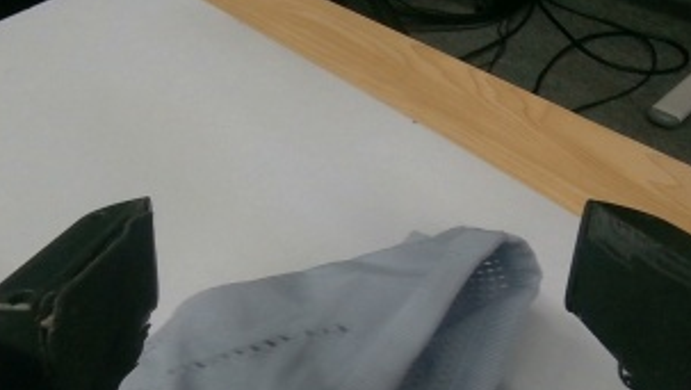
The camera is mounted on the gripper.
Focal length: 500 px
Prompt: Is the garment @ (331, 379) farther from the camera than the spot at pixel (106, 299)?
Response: yes

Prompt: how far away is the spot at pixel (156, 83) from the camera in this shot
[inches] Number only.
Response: 14.9

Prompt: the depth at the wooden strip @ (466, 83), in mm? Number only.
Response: 387

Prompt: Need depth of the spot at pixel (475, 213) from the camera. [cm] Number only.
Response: 27.7

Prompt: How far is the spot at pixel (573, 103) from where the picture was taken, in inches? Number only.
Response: 51.8

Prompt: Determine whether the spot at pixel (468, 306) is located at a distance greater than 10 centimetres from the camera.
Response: yes

